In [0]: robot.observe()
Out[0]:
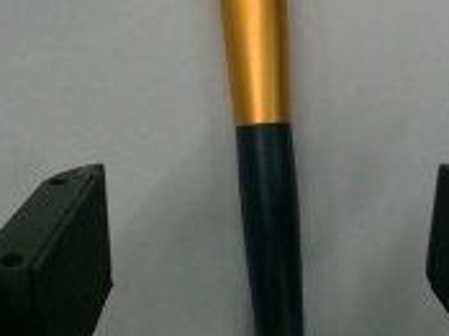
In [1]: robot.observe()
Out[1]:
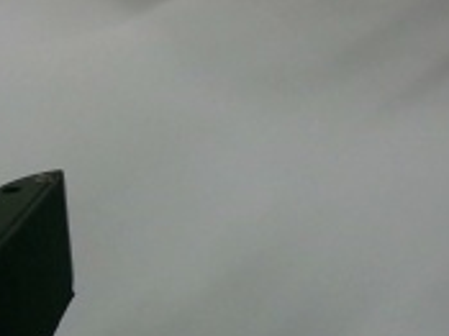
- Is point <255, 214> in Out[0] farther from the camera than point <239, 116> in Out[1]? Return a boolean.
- False
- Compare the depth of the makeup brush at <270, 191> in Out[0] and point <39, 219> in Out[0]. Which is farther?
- The makeup brush at <270, 191> in Out[0]
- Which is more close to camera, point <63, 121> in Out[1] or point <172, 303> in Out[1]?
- Point <172, 303> in Out[1]
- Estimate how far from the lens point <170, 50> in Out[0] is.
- Roughly 0.135 metres
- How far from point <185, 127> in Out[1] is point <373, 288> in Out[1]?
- Roughly 0.099 metres
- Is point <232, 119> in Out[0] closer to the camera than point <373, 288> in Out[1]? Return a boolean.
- True
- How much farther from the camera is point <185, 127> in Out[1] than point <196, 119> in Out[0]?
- 0.100 metres
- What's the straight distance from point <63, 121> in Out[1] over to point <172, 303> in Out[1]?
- Roughly 0.092 metres
